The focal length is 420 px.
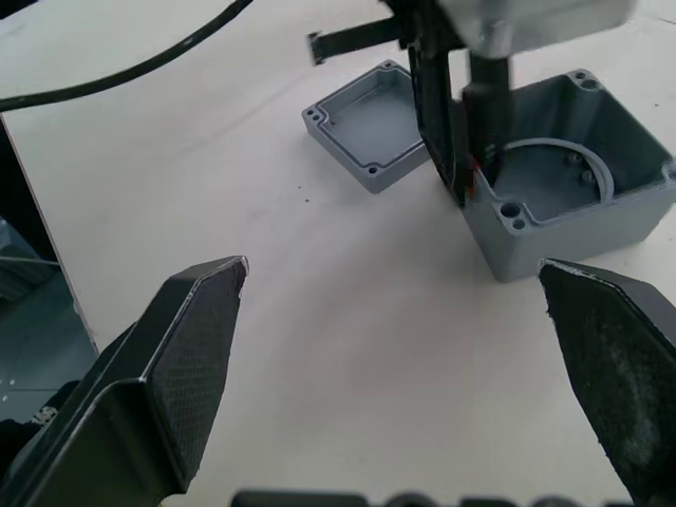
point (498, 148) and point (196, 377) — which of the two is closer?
point (196, 377)

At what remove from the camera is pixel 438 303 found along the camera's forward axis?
18.5 centimetres

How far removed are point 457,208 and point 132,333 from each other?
0.584ft

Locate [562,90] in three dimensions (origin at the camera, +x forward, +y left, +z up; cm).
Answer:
(20.0, -11.1, 7.8)

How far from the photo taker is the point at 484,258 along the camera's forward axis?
0.193 meters

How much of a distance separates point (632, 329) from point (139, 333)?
8.1cm

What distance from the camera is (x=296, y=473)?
15.9 cm

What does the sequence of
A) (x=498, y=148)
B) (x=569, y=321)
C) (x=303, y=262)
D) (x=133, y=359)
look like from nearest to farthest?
(x=133, y=359) < (x=569, y=321) < (x=498, y=148) < (x=303, y=262)

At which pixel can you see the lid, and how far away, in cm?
[365,126], 25.3 cm

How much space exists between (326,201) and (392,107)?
0.078m

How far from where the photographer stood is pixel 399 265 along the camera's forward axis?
0.201 meters

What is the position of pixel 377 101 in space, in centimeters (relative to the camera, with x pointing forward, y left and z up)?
(26.4, -2.8, 9.4)

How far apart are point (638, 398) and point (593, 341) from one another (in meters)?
0.014

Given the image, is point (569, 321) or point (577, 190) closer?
point (569, 321)

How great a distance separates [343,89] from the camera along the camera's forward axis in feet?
0.857

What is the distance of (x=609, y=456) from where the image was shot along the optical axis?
0.074 meters

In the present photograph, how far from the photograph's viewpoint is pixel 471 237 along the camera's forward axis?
20.1 cm

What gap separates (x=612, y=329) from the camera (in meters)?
0.074

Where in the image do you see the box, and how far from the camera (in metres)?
(560,168), 0.206 metres
